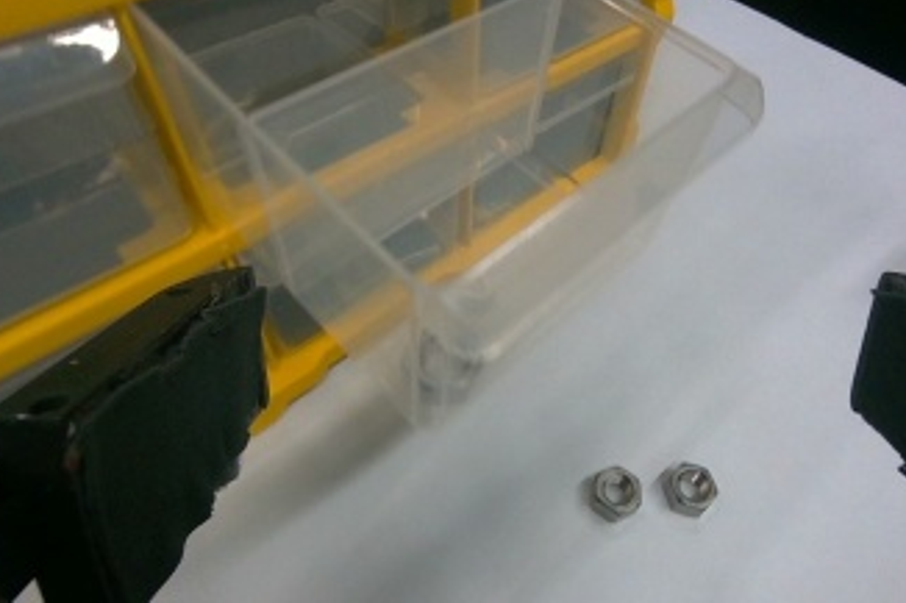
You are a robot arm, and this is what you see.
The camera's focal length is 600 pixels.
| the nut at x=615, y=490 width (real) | 2.3 cm |
